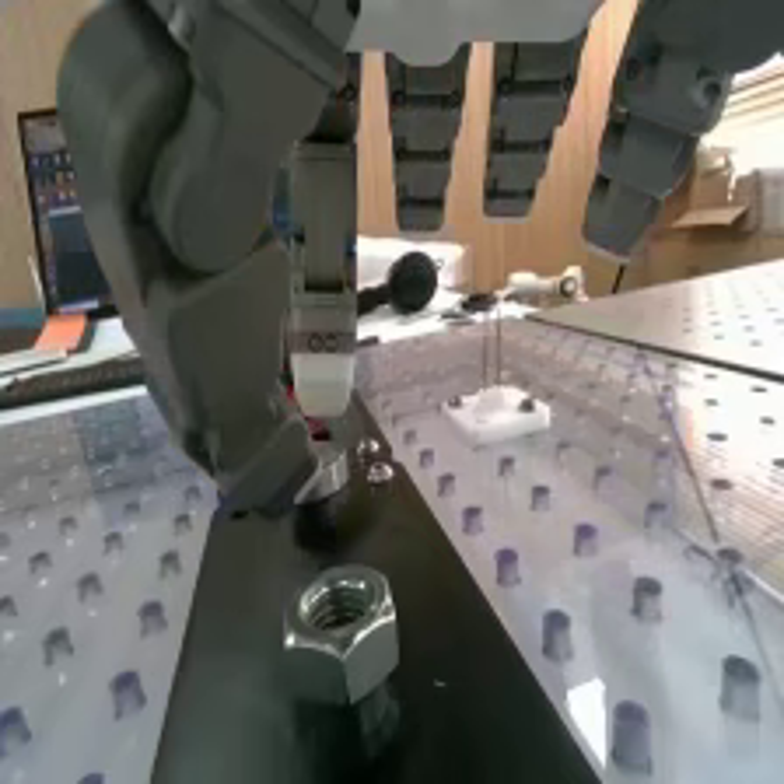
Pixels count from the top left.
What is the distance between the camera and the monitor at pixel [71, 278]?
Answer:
95.7 centimeters.
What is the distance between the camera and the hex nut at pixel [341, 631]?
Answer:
7.6 centimeters.
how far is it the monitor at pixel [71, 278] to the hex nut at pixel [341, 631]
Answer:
110.9 centimeters.
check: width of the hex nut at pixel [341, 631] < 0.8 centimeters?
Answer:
No.
